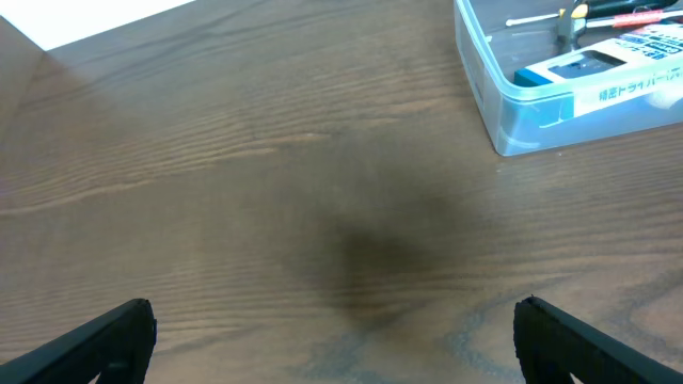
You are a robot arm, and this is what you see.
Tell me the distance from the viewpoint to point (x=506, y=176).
304 mm

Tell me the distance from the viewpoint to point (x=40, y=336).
349 mm

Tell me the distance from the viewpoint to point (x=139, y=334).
84 mm

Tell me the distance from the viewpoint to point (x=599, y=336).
68 mm

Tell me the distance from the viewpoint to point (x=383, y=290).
286 mm

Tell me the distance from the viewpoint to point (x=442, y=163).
325 mm

